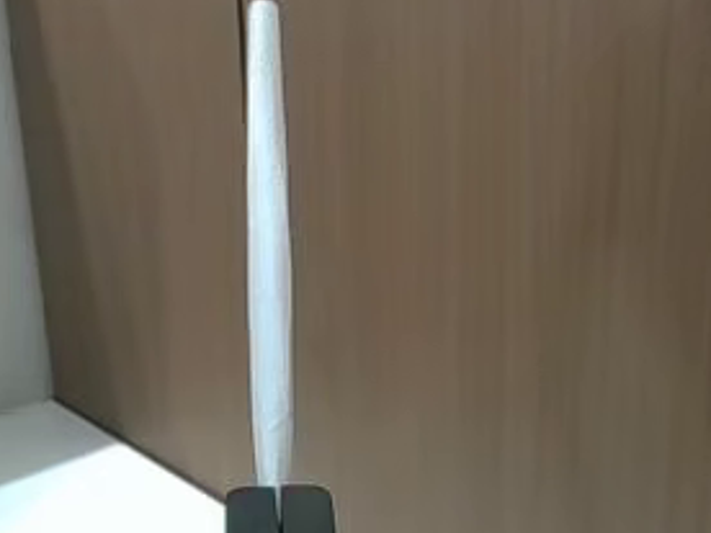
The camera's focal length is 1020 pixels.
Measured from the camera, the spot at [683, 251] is 44 cm away.
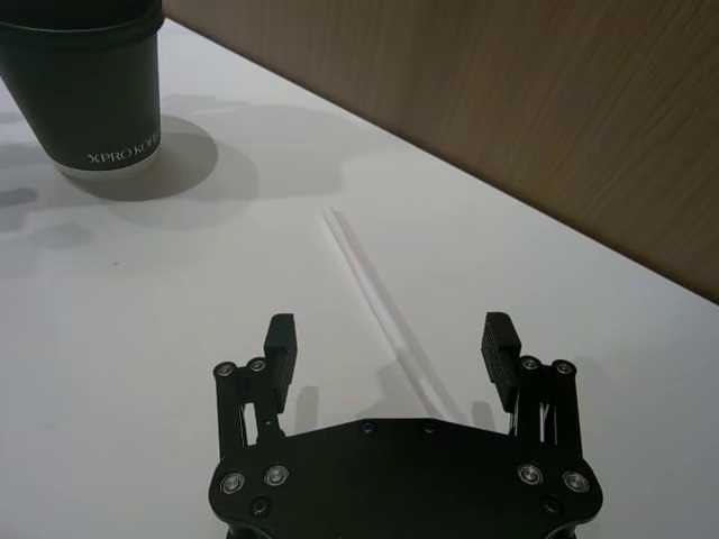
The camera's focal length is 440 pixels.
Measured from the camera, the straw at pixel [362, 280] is 26 cm away.
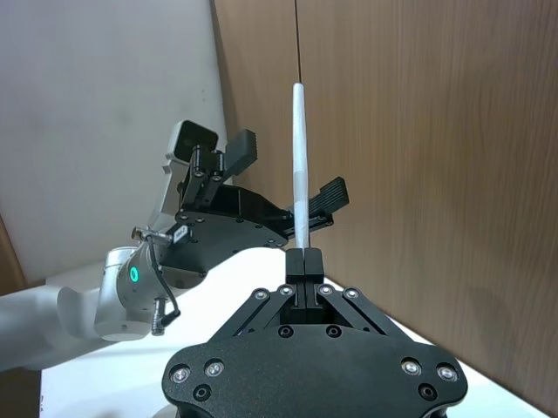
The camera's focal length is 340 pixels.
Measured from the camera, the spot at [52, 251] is 81 cm away.
